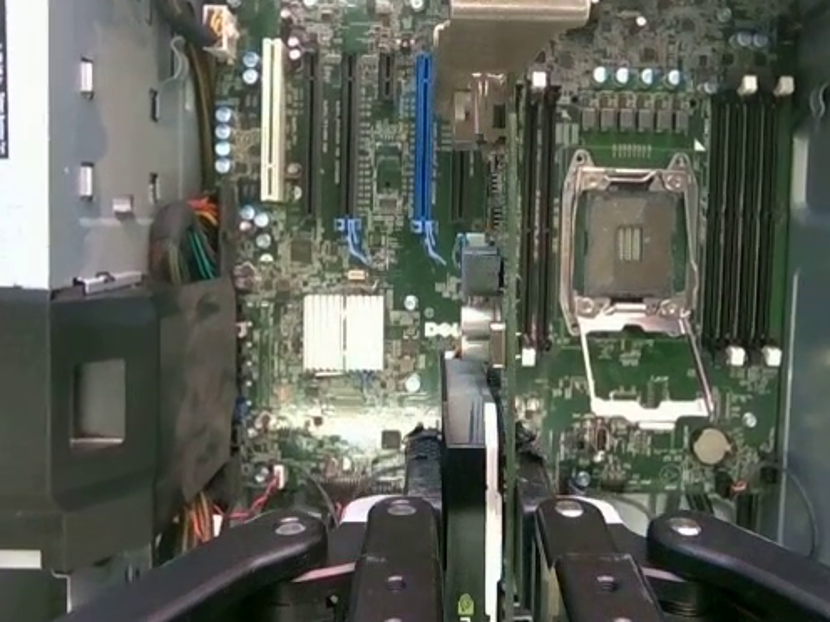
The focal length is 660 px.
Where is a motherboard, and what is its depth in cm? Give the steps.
Pixel: (651, 159)
Opposite edges: (240, 221), (785, 221)
Size in the image = 785 - 240 = 545 px
True size ≈ 30.4 cm
Depth = focal length · true size / size in the image = 660 · 30.4 / 545 = 36.8 cm
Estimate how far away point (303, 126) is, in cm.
36.2
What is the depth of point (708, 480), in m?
0.377
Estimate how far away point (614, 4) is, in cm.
36.2
